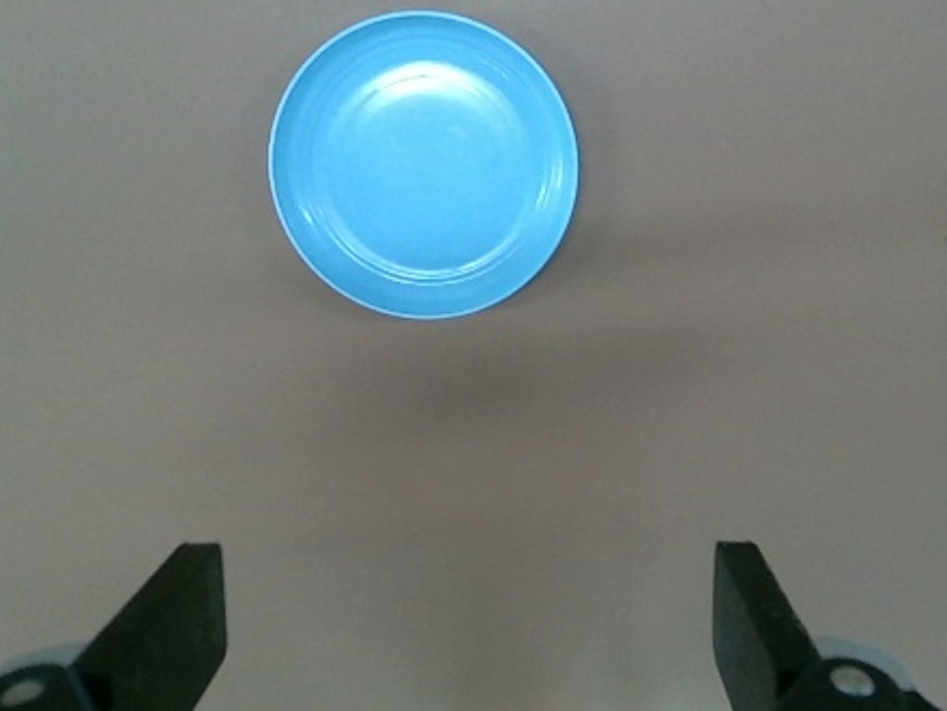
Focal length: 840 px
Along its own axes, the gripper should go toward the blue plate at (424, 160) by 56 mm to the left and 84 mm up.
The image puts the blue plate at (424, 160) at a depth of 546 mm.
